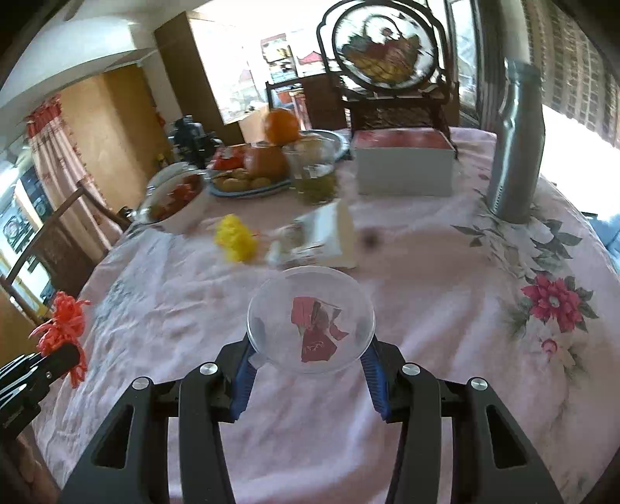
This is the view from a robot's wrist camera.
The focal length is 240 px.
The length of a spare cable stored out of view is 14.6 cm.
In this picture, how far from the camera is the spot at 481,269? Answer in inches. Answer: 7.8 in.
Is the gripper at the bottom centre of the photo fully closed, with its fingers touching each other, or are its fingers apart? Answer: Its fingers are apart.
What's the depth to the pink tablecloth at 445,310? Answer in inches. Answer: 7.1 in.
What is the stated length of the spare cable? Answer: 14.6 cm
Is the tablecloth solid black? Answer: No, it is not.
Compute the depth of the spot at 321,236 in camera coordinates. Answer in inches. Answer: 8.1 in.
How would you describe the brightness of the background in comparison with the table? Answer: The background is very bright and partly washed out, whereas the table is more softly lit.
